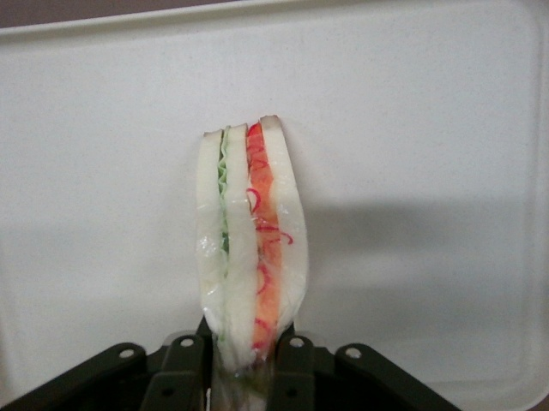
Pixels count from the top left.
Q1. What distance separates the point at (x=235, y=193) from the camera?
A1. 6 inches

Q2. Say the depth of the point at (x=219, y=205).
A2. 6 inches

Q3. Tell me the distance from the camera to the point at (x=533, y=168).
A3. 8 inches

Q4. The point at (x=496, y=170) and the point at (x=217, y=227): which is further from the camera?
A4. the point at (x=496, y=170)

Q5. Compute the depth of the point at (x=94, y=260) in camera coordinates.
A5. 9 inches

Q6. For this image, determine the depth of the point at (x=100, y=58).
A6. 8 inches

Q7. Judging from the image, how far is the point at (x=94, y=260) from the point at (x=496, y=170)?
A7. 10 inches

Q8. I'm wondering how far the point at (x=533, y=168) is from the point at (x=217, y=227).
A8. 8 inches

